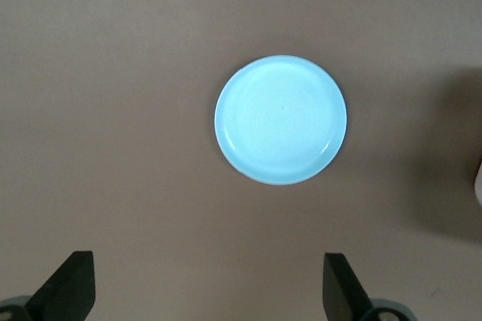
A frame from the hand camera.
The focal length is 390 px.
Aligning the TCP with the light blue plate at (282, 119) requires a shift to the right.
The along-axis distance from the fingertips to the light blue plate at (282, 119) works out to 0.409 metres.
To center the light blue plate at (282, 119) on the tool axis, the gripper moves 0.082 metres right and 0.039 metres up.
